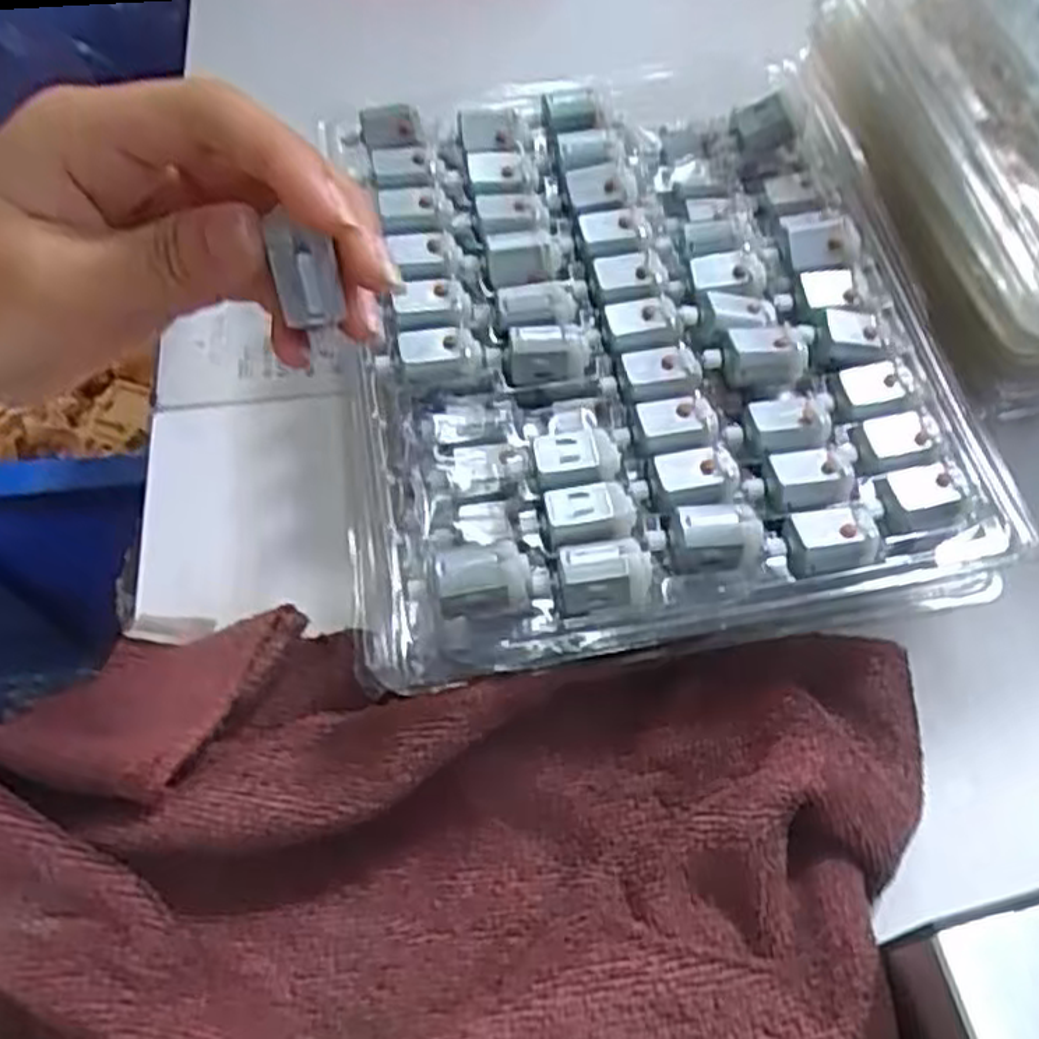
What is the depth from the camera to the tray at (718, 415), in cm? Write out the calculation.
Edges: (353, 603), (1021, 504)
Physical span across the view ≈ 24.9 cm
Span in pixels = √((1021 - 353)² + (603 - 504)²) = 675 px
Focal length ≈ 950 px
Distance = focal length × physical span / span in pixels = 950 × 24.9 / 675 = 35.0 cm
